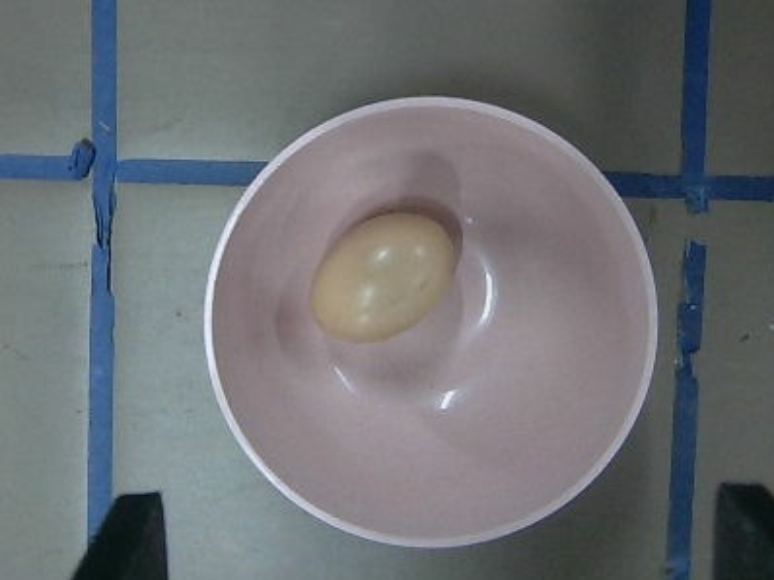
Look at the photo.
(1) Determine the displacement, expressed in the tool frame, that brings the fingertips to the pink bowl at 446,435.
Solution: right 20 millimetres / down 57 millimetres / forward 184 millimetres
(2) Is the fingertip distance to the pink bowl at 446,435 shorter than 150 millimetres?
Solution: no
